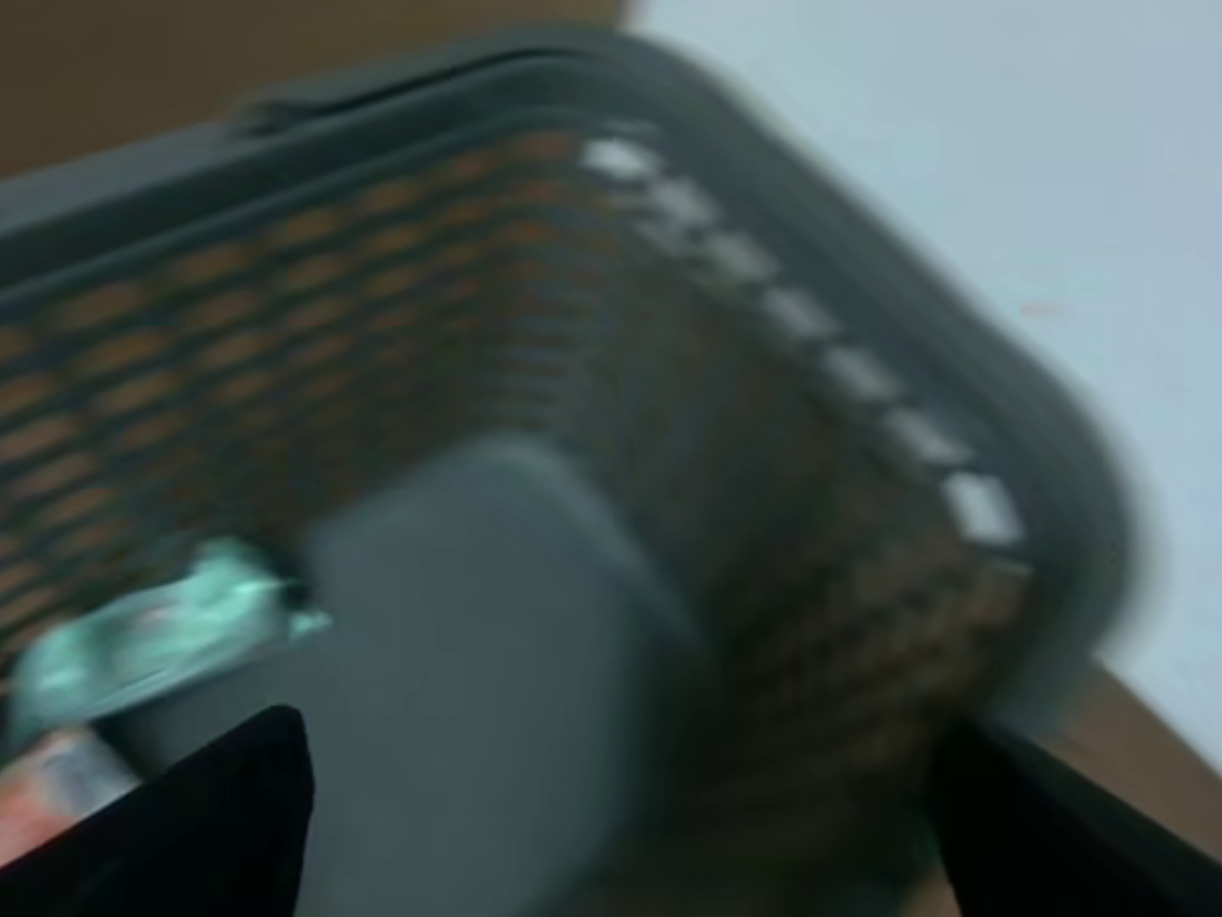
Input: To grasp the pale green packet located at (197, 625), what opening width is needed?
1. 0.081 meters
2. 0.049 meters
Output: 2
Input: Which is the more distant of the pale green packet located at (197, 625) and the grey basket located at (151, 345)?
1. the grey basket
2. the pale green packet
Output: 2
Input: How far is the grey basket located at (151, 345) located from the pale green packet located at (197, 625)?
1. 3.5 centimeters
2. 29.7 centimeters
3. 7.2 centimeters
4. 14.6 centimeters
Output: 4
